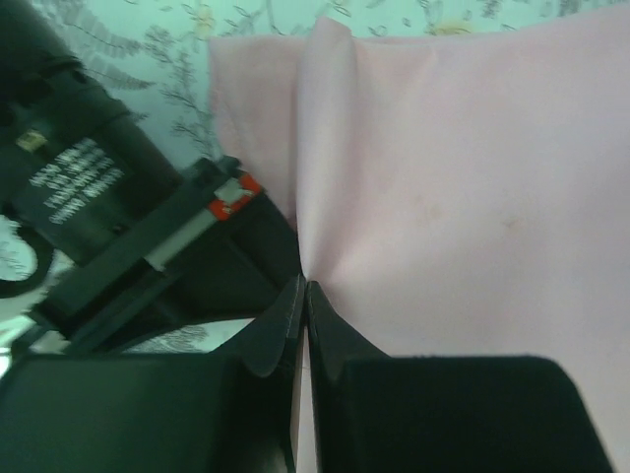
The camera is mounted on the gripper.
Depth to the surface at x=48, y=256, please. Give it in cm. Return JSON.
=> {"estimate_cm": 16.7}
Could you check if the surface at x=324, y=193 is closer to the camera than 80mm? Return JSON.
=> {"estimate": false}
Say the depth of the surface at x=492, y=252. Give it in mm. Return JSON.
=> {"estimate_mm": 185}
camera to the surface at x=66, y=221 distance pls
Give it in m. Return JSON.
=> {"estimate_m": 0.136}
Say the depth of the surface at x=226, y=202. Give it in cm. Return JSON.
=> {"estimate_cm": 14.4}
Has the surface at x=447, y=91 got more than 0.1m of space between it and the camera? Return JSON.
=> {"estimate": true}
